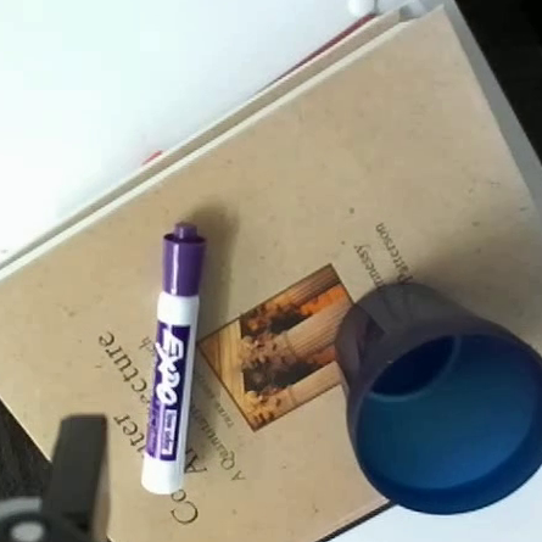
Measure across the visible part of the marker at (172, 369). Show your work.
True size ≈ 12.1 cm
Edge pixels: (161, 493), (185, 224)
Apparent size = √((185 - 161)² + (493 - 224)²) = 270 px
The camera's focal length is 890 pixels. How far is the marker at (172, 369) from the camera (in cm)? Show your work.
Depth = focal length × true size / apparent size = 890 × 12.1 / 270 = 39.9 cm
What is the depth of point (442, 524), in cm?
55.0
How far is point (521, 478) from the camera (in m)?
0.332
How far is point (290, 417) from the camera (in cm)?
41.1
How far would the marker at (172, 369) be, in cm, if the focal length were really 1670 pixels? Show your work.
Depth = focal length × true size / apparent size = 1670 × 12.1 / 270 = 74.8 cm
